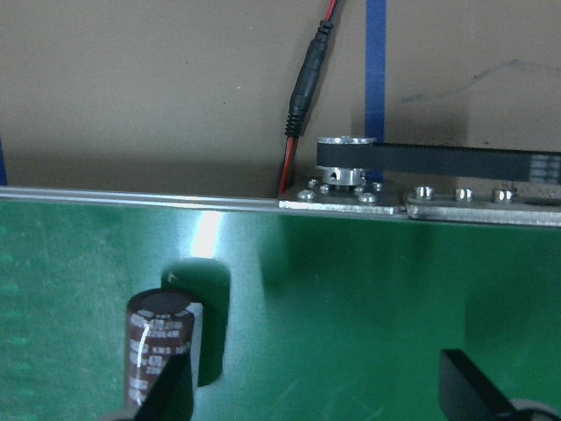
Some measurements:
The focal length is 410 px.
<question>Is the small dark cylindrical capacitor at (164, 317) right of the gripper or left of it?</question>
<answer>Confirmed: left.</answer>
